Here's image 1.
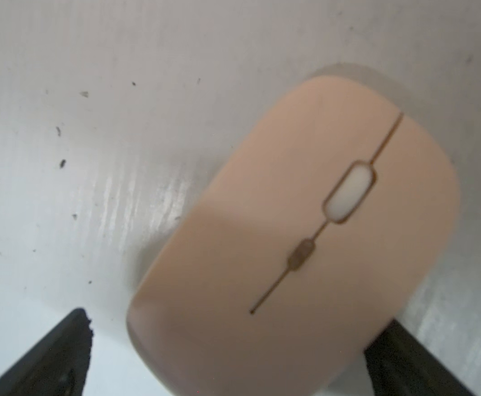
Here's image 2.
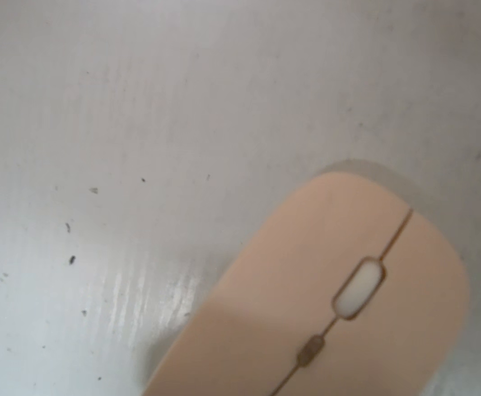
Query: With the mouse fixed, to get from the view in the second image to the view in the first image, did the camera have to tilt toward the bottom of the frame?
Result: yes
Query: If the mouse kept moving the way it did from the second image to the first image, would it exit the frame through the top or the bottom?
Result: the top
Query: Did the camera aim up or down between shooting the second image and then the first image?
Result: down
